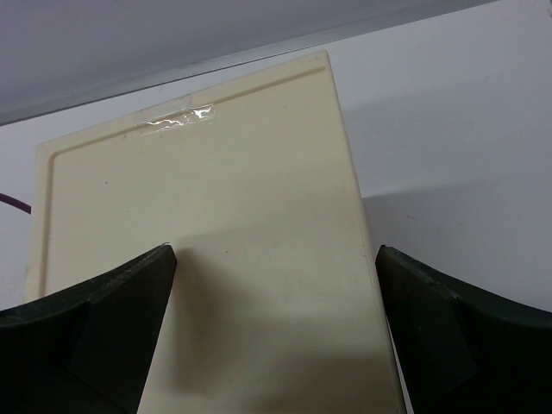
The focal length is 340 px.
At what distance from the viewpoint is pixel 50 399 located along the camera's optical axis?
0.234 feet

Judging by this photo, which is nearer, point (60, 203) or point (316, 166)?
point (316, 166)

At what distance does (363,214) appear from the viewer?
13.1 cm

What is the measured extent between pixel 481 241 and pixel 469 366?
0.966 feet

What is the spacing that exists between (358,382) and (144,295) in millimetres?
79

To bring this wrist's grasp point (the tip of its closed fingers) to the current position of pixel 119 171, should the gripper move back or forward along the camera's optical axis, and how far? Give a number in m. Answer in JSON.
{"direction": "forward", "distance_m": 0.023}

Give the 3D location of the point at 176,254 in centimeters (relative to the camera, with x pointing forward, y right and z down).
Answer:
(15.1, -4.3, 2.2)

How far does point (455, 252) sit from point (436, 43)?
24.4 centimetres

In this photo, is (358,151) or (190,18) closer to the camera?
(358,151)

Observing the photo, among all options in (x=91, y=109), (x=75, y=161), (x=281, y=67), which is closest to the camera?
(x=281, y=67)

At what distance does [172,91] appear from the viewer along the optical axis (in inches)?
19.48

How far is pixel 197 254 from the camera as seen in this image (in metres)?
0.148

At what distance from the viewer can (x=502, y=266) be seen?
31.4cm

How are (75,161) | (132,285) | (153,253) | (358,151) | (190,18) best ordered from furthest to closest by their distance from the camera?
(190,18) > (358,151) > (75,161) > (153,253) > (132,285)

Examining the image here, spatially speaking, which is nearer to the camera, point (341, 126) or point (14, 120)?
point (341, 126)

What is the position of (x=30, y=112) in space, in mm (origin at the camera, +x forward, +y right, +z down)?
(581, -420, -161)

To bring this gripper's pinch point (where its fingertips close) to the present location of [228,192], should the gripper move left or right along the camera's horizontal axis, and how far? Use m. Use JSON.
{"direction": "left", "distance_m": 0.020}

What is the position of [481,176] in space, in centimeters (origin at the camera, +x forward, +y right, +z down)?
(34.1, 21.1, -3.0)

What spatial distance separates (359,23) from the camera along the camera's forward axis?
0.436 meters

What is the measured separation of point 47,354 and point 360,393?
0.306 feet

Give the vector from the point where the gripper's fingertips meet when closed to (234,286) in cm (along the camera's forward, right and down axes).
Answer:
(-1.0, -1.6, 1.2)

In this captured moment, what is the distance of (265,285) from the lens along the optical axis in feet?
0.442

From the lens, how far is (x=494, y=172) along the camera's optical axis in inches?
13.30

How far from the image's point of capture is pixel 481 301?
0.083 metres

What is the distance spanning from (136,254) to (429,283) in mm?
123

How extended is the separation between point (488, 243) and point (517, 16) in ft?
0.852

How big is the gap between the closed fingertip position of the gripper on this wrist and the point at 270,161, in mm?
40
